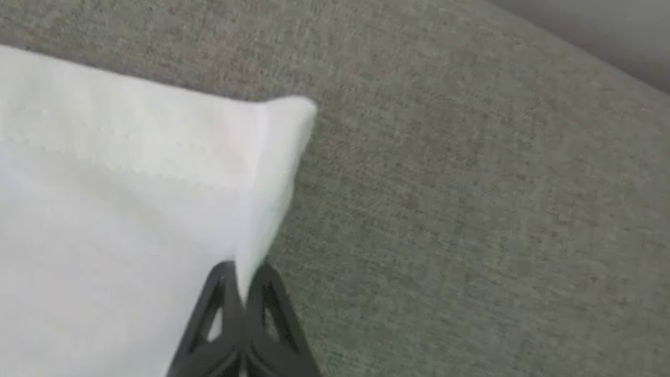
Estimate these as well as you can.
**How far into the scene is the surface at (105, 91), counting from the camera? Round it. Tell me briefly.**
Maybe 10 centimetres.

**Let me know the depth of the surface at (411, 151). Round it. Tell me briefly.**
13 centimetres or so.

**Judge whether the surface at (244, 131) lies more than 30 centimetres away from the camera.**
No

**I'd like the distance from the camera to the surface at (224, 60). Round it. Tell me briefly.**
Looks like 12 centimetres.

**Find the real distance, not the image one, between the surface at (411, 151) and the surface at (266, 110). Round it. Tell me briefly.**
Best guess: 4 centimetres.

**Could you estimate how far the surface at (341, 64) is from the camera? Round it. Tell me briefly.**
Looks like 13 centimetres.

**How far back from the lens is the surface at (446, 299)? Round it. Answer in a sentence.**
Its depth is about 12 centimetres.

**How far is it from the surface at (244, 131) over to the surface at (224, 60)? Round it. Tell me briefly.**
About 2 centimetres.

